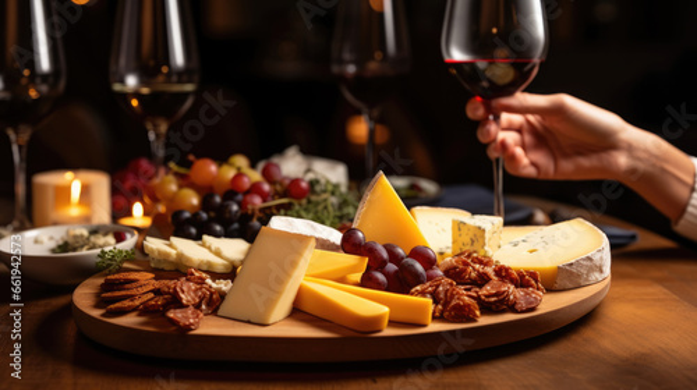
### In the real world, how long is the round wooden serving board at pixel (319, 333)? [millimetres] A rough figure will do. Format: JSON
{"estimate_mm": 380}

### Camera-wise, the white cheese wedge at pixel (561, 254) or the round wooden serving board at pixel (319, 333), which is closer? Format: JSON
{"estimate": "round wooden serving board"}

